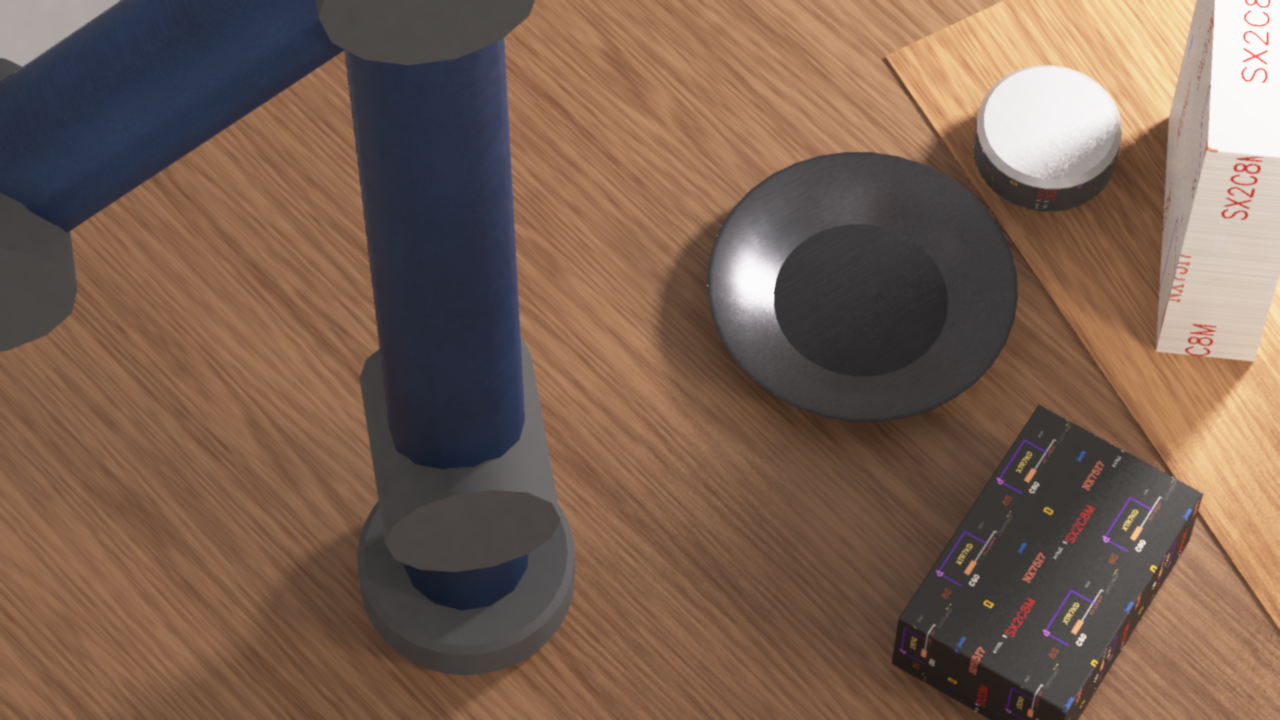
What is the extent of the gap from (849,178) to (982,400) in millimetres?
158

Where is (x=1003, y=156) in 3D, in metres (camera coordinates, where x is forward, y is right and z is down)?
(2.362, 0.211, -0.118)

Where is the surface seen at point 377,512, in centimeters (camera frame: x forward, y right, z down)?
(225.0, -14.5, 8.4)

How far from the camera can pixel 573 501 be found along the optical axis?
2294mm

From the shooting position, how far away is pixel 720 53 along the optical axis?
2.438m

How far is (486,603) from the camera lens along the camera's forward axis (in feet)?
7.283

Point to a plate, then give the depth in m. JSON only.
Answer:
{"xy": [862, 286], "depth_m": 2.358}

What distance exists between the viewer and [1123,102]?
2.422 metres

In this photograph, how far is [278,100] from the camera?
2.419 meters

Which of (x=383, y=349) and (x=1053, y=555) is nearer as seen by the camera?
(x=383, y=349)

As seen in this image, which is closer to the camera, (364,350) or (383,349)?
(383,349)

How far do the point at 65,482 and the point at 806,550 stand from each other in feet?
1.379

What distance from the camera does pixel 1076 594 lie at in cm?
220.2

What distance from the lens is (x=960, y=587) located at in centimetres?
220.3

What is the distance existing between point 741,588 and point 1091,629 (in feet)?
0.666

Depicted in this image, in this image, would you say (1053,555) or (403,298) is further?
(1053,555)

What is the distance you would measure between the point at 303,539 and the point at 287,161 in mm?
249

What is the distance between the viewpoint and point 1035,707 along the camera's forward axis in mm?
2186

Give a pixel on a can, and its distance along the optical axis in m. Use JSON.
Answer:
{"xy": [1047, 138], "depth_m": 2.368}
